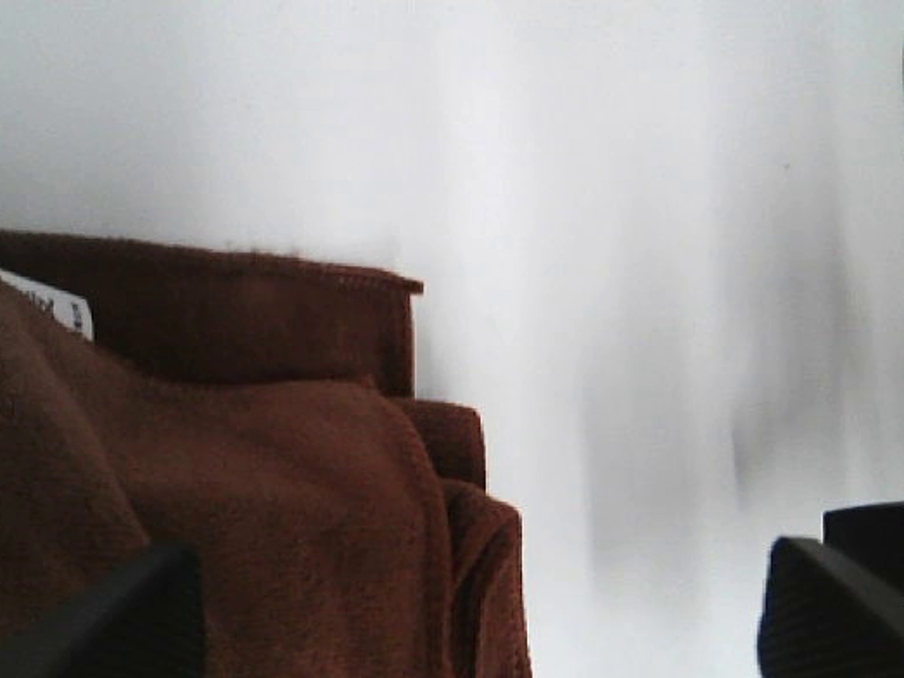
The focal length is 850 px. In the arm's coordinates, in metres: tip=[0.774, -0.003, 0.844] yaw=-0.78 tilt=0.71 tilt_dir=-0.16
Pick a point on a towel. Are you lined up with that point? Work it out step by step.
Towel: pixel (246, 521)
Going straight down, the gripper lands at: (301, 541)
Offset right in the picture ~ -0.011 m
Offset up in the picture ~ 0.005 m
Picture right, in the arm's axes = (cos(yaw), sin(yaw)) = (cos(-0.78), sin(-0.78)) = (0.711, -0.703)
Picture up, in the arm's axes = (-sin(yaw), cos(yaw)) = (0.703, 0.711)
Move = offset right * picture right + offset up * picture up = -0.011 * (0.711, -0.703) + 0.005 * (0.703, 0.711) = (-0.004, 0.011) m
New position = tip + move = (0.774, -0.003) + (-0.004, 0.011) = (0.770, 0.008) m
Length of the move = sqrt((-0.004)**2 + 0.011**2) = 0.012 m
Lined up (within 0.02 m)? 0.012 < 0.02, so yes
